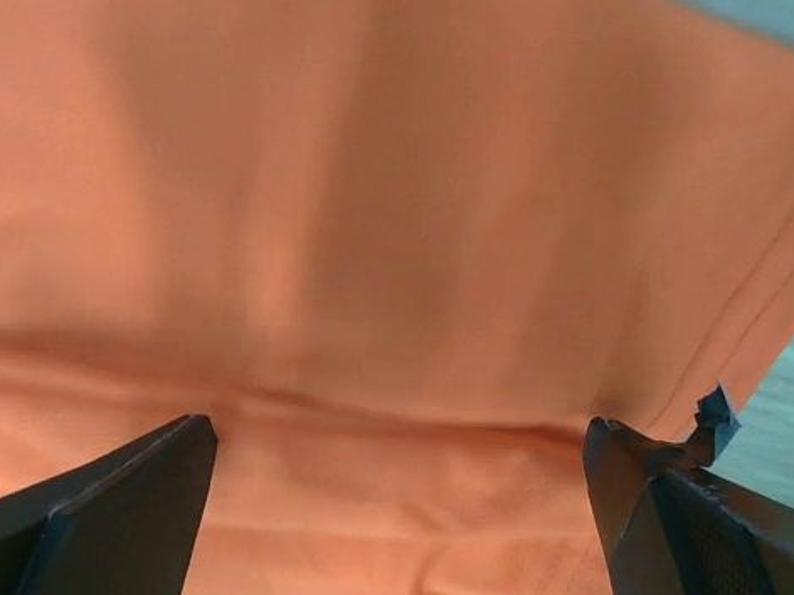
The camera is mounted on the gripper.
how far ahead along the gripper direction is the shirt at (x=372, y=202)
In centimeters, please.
The shirt at (x=372, y=202) is 3.6 cm ahead.
